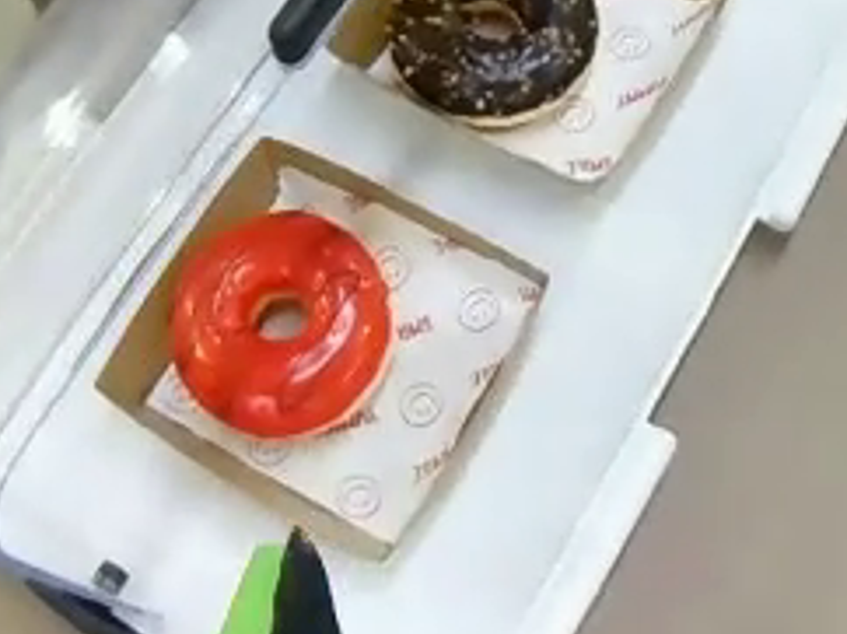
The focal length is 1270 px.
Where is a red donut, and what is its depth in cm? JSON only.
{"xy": [274, 390], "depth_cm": 47.6}
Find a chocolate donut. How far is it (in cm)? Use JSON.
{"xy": [491, 22], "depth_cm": 55.7}
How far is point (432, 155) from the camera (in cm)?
54.9
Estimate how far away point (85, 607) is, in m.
0.425
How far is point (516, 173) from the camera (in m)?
0.546
